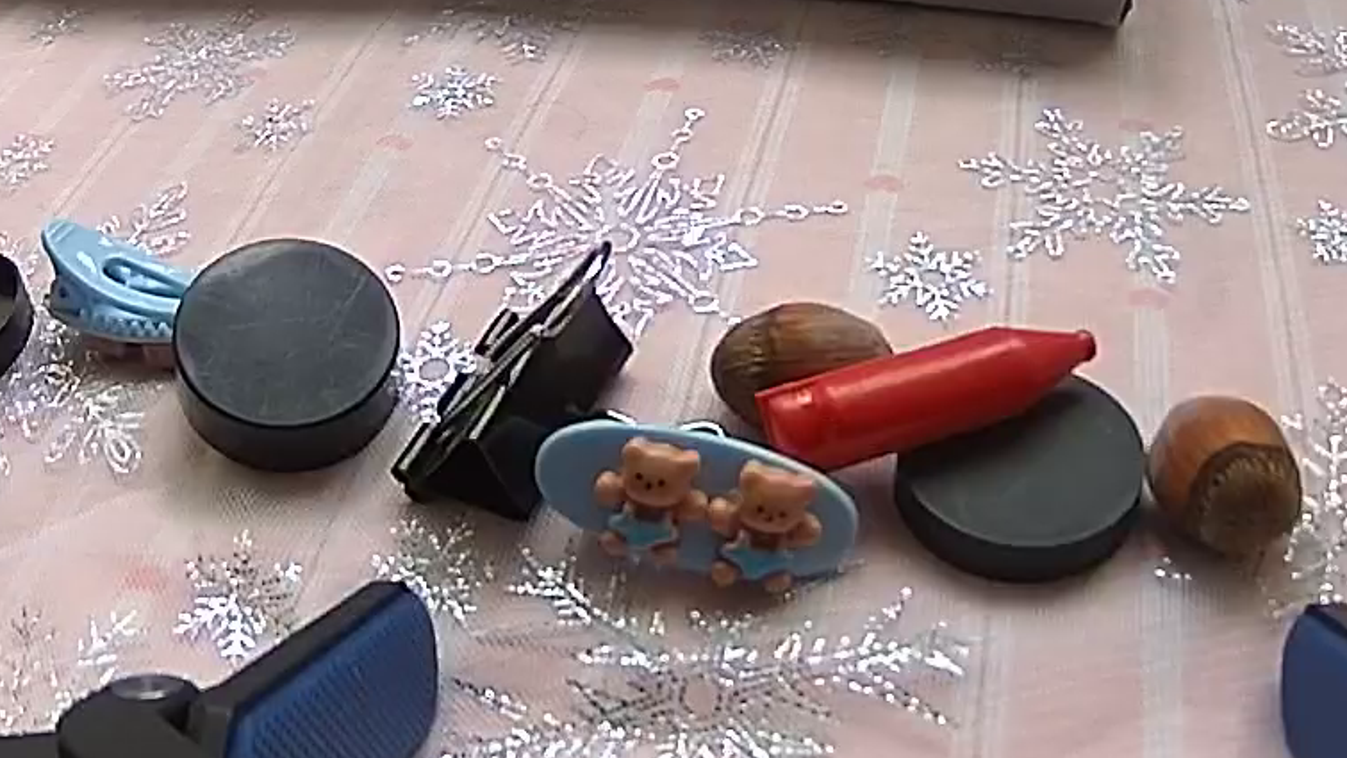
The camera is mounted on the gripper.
### Would it be wrong to deny that the blue bear clip at (698,503) is to the right of the flat black disc, from the camera's perspective?
no

### If the blue bear clip at (698,503) is tapped gently on its right side as the camera sees it, so it shifts a bit, are the flat black disc and the blue bear clip at (698,503) further apart or closer together afterwards?
further apart

### Measured horizontally, which side edge of the photo is a longer distance from the hazelnut: left or right?
left

### To get the hazelnut out of the picture by the shortest sideways route, do I slide it left or right?
right

